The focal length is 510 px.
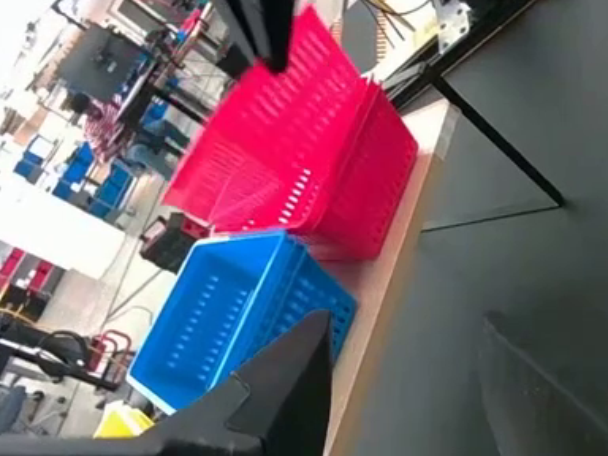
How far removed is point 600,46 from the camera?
466 mm

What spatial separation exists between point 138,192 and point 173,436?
16.185 ft

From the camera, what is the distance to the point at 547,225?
41.1cm

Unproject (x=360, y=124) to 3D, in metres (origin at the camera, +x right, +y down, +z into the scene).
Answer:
(0.035, -0.064, 0.315)

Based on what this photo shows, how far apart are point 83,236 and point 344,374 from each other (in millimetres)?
4765

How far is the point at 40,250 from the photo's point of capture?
4.530m

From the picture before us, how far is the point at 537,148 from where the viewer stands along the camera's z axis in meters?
0.468

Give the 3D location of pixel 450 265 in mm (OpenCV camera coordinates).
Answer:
(142, 36, 484)

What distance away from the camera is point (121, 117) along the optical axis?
12.321ft

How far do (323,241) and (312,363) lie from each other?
0.788ft

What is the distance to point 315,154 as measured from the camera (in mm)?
336

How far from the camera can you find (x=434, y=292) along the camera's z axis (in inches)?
19.07

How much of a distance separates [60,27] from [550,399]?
4.751m

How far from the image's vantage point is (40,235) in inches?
177.56

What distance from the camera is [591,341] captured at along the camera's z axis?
0.328m

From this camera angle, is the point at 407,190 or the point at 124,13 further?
the point at 124,13

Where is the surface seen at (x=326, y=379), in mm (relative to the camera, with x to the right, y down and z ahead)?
(4, 27, 92)

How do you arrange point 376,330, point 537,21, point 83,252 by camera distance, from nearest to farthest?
1. point 376,330
2. point 537,21
3. point 83,252

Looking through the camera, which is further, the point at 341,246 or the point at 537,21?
the point at 537,21

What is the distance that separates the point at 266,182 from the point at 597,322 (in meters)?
0.245

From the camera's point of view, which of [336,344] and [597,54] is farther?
[597,54]

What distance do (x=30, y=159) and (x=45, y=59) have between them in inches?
30.59

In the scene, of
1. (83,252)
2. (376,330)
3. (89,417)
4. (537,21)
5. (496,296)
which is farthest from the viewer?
(83,252)
